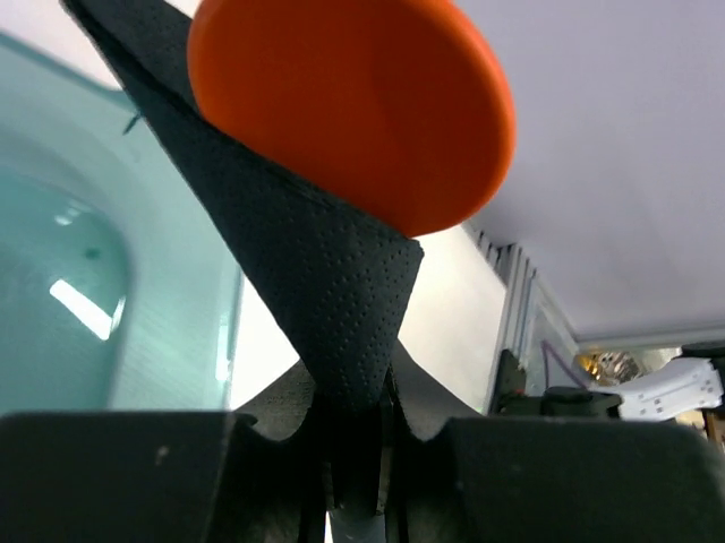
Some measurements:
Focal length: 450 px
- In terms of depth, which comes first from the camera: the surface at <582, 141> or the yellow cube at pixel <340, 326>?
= not in the image
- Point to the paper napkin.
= <305, 272>
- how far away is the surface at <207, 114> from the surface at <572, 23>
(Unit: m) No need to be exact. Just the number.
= 0.58
